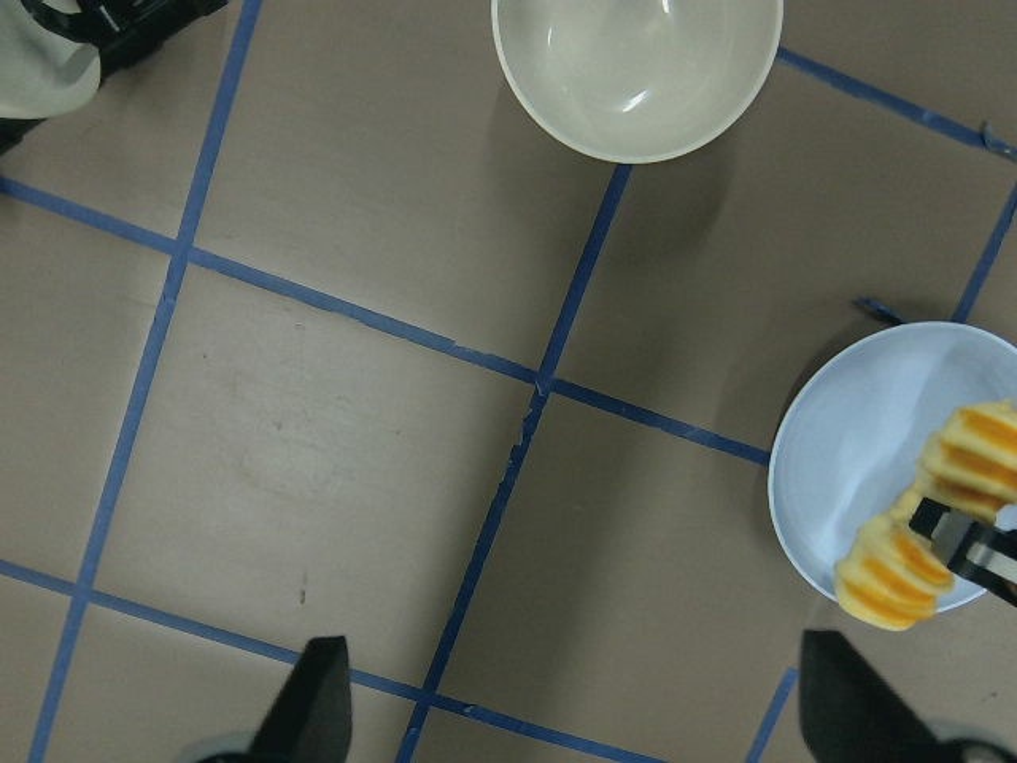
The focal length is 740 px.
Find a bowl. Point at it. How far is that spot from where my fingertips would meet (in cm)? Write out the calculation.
Where the fingertips would meet: at (569, 648), depth: about 16.0 cm
Bowl: at (630, 80), depth: about 44.3 cm
Ahead = object depth - fingertip depth = 44.3 - 16.0 = 28.3 cm
Right of the fingertips: about 5.8 cm
Down from the fingertips: about -24.0 cm
Total distance = sqrt(ahead^2 + right^2 + down^2) = sqrt(28.3^2 + 5.8^2 + (-24.0)^2) = 37.6 cm
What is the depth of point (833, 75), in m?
0.457
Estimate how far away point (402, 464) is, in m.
0.487
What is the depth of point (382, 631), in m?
0.507
